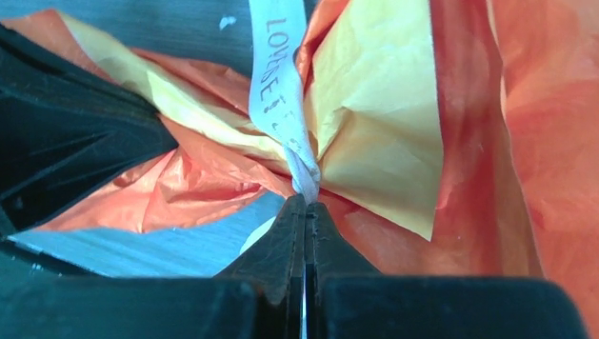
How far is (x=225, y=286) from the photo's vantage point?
0.035 meters

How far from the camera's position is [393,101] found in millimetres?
139

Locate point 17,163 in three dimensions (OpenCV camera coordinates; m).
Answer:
(-0.104, -0.002, 0.155)

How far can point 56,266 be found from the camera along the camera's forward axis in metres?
0.333

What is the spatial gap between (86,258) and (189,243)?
0.102 m

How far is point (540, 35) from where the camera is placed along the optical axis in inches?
6.47

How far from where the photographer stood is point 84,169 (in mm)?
179

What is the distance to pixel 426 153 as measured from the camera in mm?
139

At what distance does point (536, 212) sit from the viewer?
0.178m

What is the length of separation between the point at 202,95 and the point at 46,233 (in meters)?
0.230

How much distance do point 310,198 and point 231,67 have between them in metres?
0.111

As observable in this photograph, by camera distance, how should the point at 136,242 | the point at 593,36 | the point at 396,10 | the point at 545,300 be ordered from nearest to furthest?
1. the point at 545,300
2. the point at 396,10
3. the point at 593,36
4. the point at 136,242

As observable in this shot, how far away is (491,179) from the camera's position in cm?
17.9

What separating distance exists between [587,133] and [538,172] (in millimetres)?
24

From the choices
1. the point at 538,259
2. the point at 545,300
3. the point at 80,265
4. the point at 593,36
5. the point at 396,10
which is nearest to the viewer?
the point at 545,300

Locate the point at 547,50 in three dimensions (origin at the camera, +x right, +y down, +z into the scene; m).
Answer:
(0.103, -0.049, 0.164)

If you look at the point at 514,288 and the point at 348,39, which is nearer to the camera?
the point at 514,288

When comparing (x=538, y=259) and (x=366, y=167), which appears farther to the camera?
(x=538, y=259)

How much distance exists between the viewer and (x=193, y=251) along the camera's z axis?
0.897 feet

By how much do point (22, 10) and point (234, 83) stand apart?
0.182 meters

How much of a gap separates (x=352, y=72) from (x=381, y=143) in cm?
2.7

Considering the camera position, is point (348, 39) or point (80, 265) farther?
point (80, 265)

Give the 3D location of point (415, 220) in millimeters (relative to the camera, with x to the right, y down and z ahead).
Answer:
(42, 18, 146)
